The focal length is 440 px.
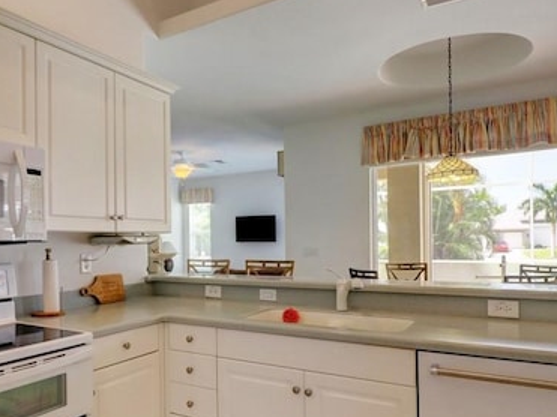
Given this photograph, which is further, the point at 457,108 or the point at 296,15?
the point at 457,108

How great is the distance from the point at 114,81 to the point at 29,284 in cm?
116

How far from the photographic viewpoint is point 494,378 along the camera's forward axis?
151cm

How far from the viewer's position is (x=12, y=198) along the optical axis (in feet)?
5.63

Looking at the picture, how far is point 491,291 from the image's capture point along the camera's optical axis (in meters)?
2.11

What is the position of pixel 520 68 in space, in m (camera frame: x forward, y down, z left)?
(4.16, -1.16, -2.00)

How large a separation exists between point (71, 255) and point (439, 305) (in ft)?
6.43

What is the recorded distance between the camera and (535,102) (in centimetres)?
451

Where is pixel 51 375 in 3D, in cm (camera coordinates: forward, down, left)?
(149, 62, 84)

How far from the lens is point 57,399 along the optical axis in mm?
1518

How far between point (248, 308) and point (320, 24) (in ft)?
6.26

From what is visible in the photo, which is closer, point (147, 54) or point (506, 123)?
point (147, 54)

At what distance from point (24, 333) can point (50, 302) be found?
1.51 feet

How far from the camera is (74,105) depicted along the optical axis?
212 cm

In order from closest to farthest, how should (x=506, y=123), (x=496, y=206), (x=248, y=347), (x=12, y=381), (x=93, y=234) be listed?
(x=12, y=381)
(x=248, y=347)
(x=93, y=234)
(x=506, y=123)
(x=496, y=206)

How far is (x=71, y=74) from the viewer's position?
213cm

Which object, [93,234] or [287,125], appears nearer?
[93,234]

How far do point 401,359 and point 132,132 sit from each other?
180 centimetres

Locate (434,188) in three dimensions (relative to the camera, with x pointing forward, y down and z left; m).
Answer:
(5.75, -0.22, -1.87)

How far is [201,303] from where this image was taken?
2.57 meters

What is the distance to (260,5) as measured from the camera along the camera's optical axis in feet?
9.16

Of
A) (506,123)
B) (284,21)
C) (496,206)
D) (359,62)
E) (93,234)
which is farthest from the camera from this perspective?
(496,206)

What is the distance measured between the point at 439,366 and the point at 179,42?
2669 mm
